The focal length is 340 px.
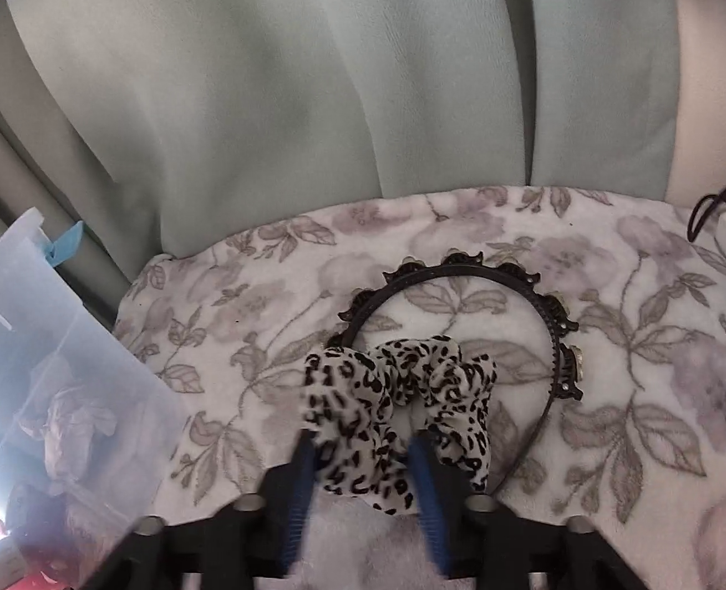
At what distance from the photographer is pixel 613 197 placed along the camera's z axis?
0.204m

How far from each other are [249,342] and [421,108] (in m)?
0.191

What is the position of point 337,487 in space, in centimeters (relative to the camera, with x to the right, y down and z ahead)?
(-0.9, 6.4, 10.1)

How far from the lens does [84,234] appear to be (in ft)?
1.062

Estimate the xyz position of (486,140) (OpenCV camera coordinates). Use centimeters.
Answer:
(8.0, -10.5, 19.9)

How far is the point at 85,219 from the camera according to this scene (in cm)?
31.3

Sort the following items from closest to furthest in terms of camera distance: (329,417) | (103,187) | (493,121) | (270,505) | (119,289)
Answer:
(270,505), (329,417), (493,121), (103,187), (119,289)

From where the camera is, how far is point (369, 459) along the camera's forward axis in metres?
0.104

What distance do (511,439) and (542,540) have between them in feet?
0.235

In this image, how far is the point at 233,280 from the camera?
288 millimetres

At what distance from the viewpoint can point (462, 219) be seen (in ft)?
0.767

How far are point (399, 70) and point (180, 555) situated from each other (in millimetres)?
232

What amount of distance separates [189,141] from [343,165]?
0.128 m

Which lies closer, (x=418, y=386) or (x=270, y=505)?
(x=270, y=505)

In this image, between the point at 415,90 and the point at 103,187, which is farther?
the point at 103,187

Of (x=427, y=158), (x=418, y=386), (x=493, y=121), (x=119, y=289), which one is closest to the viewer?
(x=418, y=386)

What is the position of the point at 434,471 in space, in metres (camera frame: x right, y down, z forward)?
(0.021, 0.049, 0.086)

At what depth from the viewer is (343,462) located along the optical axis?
0.100m

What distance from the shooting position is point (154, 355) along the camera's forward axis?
261 millimetres

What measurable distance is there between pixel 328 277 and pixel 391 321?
6.8 cm

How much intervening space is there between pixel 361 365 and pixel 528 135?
192 millimetres

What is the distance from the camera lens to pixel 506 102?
0.172 meters

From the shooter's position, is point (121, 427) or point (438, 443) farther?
point (121, 427)
